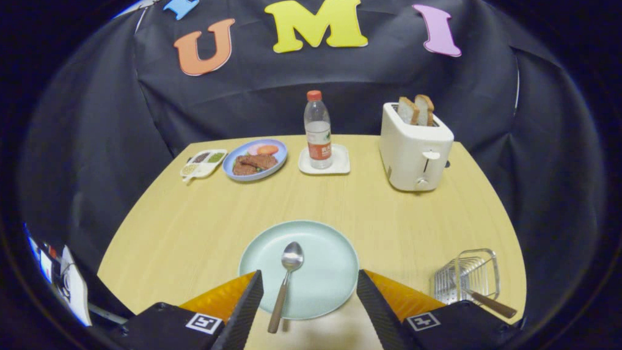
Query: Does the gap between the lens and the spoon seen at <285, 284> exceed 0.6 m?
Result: no
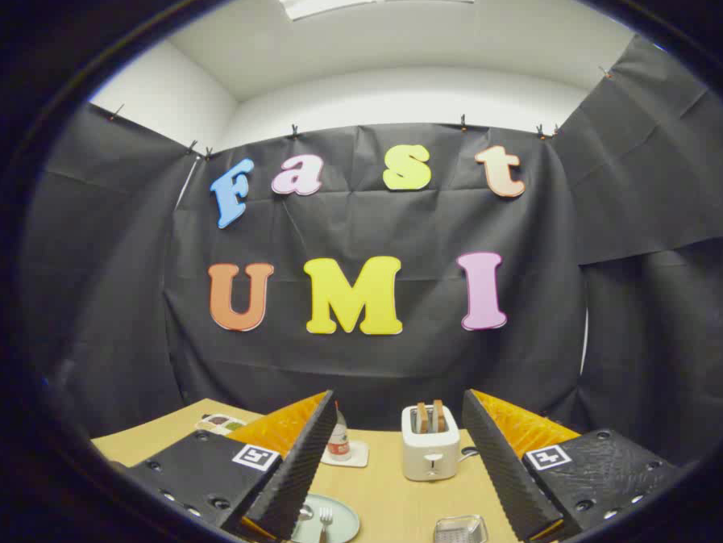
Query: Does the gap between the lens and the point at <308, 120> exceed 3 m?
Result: no
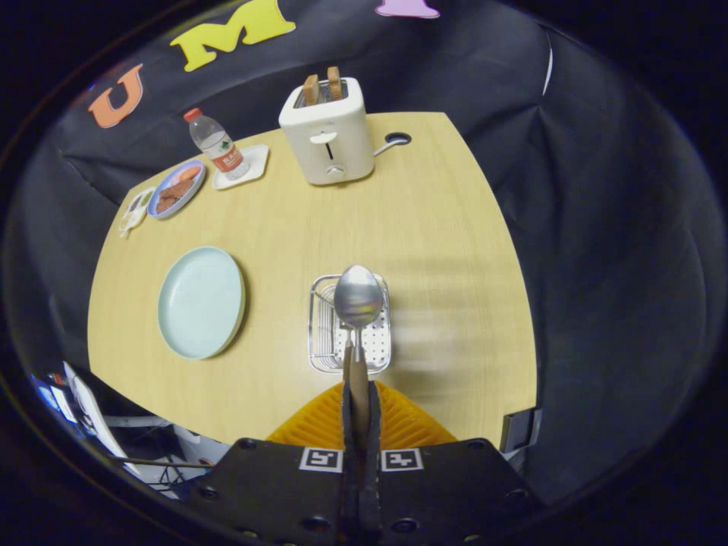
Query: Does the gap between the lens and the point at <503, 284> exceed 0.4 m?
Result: no
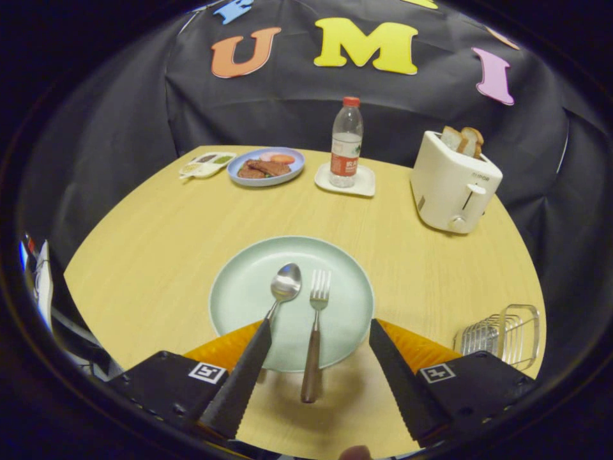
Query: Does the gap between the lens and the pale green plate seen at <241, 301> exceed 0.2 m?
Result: yes
